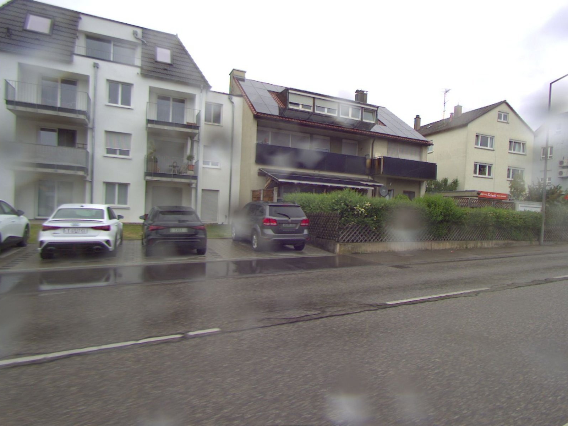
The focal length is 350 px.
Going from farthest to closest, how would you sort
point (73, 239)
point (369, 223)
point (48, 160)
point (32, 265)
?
point (48, 160)
point (369, 223)
point (73, 239)
point (32, 265)

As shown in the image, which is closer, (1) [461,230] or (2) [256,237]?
(2) [256,237]

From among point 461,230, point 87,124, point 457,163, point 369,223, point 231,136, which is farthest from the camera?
point 457,163

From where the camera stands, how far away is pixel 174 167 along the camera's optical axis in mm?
22163

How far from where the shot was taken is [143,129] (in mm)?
21153

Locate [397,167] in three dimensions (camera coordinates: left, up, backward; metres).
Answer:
(-8.20, 3.15, -25.00)

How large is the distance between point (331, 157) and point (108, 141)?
45.5ft

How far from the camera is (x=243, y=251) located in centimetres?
1126

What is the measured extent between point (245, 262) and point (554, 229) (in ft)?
61.8

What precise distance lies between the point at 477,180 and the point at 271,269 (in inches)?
1167

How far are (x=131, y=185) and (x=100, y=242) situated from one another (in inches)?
494

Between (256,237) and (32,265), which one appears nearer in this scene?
(32,265)

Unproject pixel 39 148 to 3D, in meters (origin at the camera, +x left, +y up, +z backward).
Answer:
(12.17, 3.09, -17.96)

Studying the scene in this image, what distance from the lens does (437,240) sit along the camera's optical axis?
14476mm

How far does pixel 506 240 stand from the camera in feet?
56.0

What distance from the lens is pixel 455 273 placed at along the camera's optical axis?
8.74 metres

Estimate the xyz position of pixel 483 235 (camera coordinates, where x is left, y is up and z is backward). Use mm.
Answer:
(-9476, -1006, -16167)

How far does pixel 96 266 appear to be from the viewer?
9.14 metres

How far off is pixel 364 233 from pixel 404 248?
197 centimetres

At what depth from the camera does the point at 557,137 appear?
39450 mm

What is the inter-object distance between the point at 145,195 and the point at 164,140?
3.56 metres

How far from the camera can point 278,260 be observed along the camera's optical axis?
1153 centimetres

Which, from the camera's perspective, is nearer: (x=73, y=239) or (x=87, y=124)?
(x=73, y=239)
